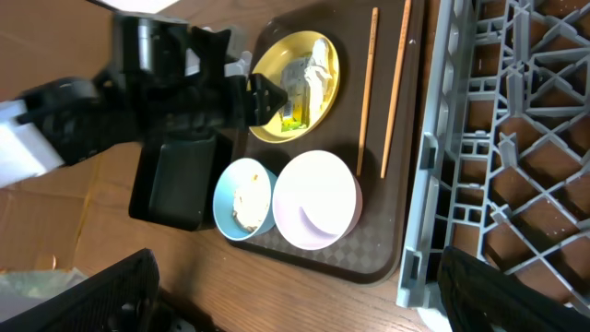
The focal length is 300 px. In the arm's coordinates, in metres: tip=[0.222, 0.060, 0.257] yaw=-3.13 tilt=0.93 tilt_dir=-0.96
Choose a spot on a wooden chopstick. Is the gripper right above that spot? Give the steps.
Wooden chopstick: at (398, 70)
Going straight down, the gripper lands at: (452, 261)
Gap right in the picture ≈ -0.029 m
Gap up in the picture ≈ 0.226 m
Picture right, in the arm's axes = (cos(yaw), sin(yaw)) = (cos(-3.13), sin(-3.13)) = (-1.000, -0.012)
Picture up, in the arm's axes = (-sin(yaw), cos(yaw)) = (0.012, -1.000)
Move = gap right * picture right + gap up * picture up = -0.029 * (-1.000, -0.012) + 0.226 * (0.012, -1.000) = (0.032, -0.226) m
New position = tip + move = (0.222, 0.060) + (0.032, -0.226) = (0.254, -0.166) m
Distance to move = sqrt(0.032^2 + (-0.226)^2) = 0.228 m
Lined up (within 0.02 m)? 0.228 >= 0.02, so no
